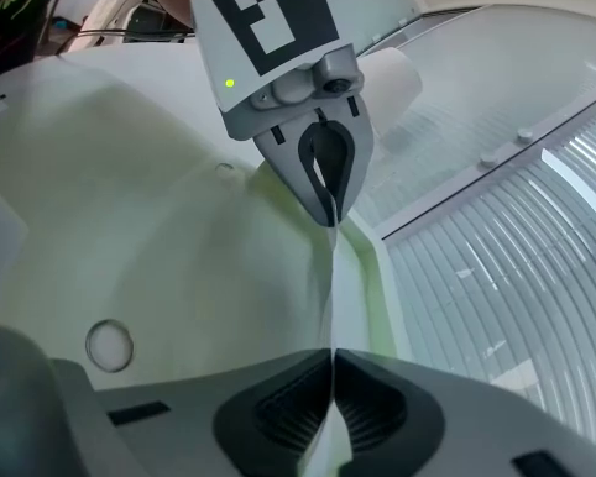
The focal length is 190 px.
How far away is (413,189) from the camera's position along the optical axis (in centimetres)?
33.2

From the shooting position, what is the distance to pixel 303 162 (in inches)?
5.41

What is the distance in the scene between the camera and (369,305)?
0.743 feet

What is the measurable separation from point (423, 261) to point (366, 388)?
0.922 feet

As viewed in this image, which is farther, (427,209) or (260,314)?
(427,209)

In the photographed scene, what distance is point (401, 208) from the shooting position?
0.339 meters

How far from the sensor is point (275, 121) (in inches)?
4.57

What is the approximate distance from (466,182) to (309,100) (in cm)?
29.3

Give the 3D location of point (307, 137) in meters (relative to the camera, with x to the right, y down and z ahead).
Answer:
(0.005, -0.074, 0.131)

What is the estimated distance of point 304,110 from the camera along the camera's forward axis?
0.382ft

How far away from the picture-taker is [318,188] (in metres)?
0.154

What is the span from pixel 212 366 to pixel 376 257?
0.748 feet

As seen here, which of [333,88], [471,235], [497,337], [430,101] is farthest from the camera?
[430,101]

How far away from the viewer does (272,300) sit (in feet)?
0.537

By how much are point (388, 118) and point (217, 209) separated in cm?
40.9

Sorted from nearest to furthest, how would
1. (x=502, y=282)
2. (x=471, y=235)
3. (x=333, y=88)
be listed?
(x=333, y=88)
(x=502, y=282)
(x=471, y=235)

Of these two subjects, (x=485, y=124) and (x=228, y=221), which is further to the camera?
(x=485, y=124)

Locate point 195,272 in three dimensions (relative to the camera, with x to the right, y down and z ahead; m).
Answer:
(-0.085, 0.026, 0.148)

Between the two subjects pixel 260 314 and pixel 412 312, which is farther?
pixel 412 312

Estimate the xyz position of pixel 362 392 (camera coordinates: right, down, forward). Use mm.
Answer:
(27, 70, 64)

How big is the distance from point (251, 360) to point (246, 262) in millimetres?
84

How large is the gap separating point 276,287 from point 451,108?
0.563 metres

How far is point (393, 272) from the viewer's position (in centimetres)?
30.7
